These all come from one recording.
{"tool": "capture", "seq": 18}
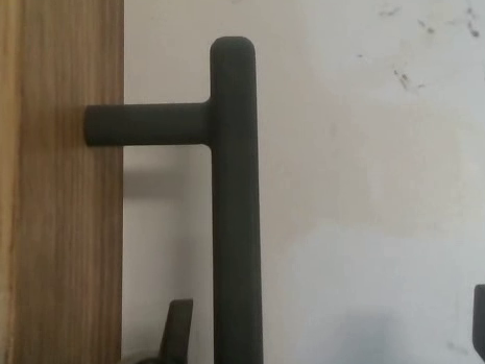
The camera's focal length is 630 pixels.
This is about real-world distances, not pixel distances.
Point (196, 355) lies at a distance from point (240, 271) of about 8 centimetres.
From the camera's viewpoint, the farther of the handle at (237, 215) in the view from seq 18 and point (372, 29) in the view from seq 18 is point (372, 29) in the view from seq 18.
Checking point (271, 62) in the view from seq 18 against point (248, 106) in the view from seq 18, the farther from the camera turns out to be point (271, 62) in the view from seq 18.
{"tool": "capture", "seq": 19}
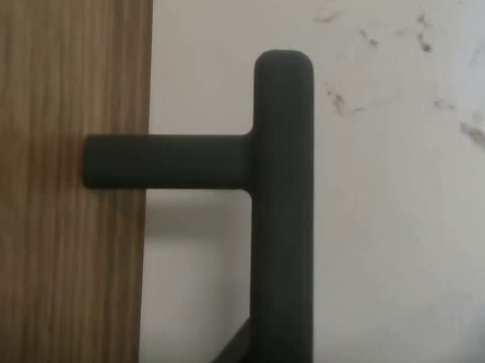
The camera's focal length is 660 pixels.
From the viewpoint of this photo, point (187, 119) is 23 centimetres away.
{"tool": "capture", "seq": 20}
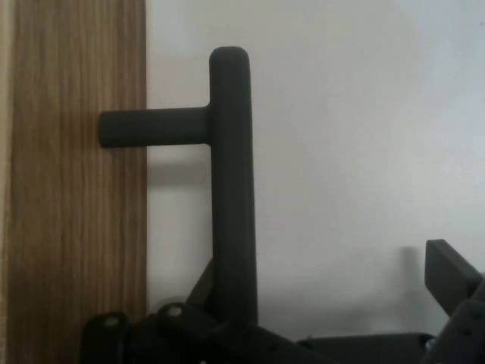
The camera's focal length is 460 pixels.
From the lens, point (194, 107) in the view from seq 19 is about 23 centimetres away.
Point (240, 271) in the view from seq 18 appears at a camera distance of 19 centimetres.
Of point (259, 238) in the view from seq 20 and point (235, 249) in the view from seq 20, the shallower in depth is point (235, 249) in the view from seq 20.
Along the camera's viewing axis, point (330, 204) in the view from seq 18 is 26 centimetres out.
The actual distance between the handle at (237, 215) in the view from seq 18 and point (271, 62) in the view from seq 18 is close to 11 centimetres.
